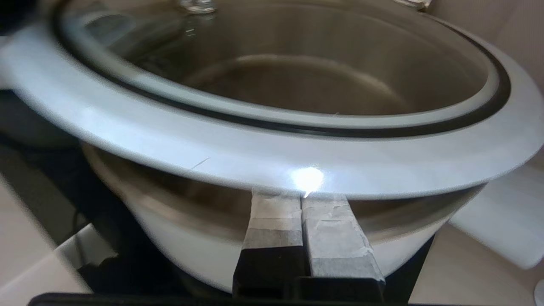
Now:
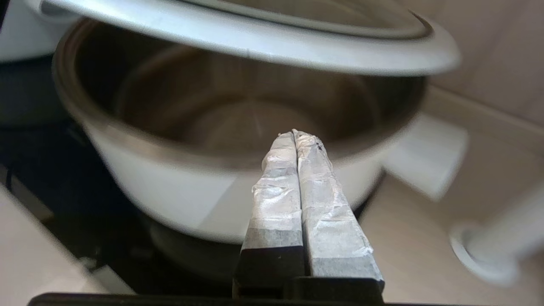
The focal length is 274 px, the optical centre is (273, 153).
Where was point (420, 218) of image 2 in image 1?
[492, 274]
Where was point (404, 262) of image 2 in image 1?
out of view
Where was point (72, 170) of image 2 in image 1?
[110, 207]
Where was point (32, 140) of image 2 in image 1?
[72, 172]
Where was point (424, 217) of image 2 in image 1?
[498, 274]
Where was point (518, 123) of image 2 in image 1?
out of view
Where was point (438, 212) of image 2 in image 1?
[514, 267]
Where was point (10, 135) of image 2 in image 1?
[53, 167]
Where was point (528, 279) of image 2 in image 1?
out of view
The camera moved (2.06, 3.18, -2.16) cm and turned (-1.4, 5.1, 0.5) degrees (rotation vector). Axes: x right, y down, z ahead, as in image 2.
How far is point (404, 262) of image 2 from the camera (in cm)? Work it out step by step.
Match in image 1: out of view, so can't triangulate
Depth by eye ≈ 23.9 cm
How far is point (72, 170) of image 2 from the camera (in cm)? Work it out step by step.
Match in image 1: (110, 207)
Lens distortion: small
Without the rotation = (110, 207) rotated by (1.4, -5.1, -0.5) degrees = (76, 205)
Shift in y = 205 - 170 = 35 px
Pixels from centre = 205 - 153 = 52 px
Depth = (focal length * move down - pixels from centre * move ahead) / shift = (274 * 3.18 - 52 * (-2.16)) / 35 = (871.32 - (-112.32)) / 35 = 983.64 / 35 = 28.1 cm
